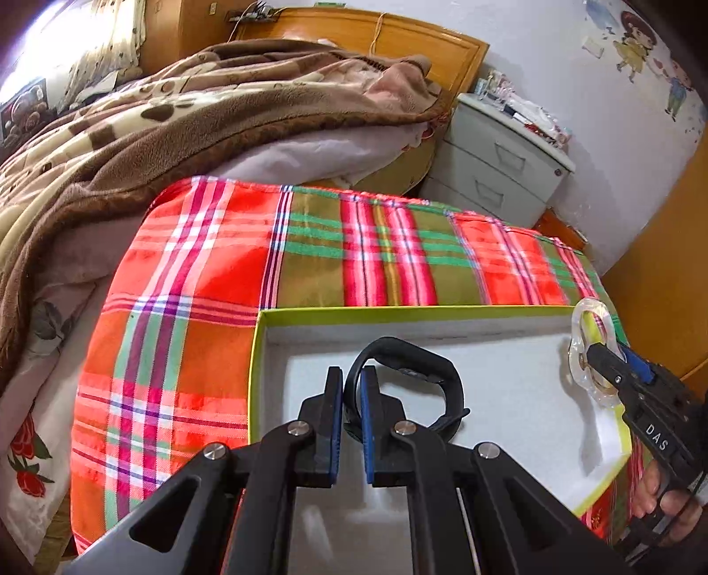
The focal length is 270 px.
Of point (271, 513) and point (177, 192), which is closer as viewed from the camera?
point (271, 513)

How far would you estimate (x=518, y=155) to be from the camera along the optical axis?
1.900 ft

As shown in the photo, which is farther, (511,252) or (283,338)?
(511,252)

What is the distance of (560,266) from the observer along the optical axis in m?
0.265

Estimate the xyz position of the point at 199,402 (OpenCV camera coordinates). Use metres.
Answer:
(-0.077, 0.050, 0.117)

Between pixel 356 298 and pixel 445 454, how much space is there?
12.2cm

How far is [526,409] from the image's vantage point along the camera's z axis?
150 mm

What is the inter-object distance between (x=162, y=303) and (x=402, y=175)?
0.687 metres

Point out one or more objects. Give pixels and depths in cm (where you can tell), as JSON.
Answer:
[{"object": "black wristband", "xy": [412, 358], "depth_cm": 13.2}, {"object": "clip", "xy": [593, 319]}, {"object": "green-rimmed box", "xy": [398, 312], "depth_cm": 14.2}, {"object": "brown blanket", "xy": [199, 115], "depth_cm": 25.4}]

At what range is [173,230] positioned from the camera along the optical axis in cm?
17.2

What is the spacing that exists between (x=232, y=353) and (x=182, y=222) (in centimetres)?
11.9

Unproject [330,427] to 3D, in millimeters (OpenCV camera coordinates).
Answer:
(-6, 37, 77)

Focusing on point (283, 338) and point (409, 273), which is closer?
point (283, 338)

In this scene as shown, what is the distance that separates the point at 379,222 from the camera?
0.220m

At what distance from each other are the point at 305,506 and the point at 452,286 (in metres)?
0.173

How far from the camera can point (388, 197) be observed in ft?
0.803

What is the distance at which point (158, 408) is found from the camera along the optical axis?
10.7 centimetres

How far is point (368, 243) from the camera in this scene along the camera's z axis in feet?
0.664
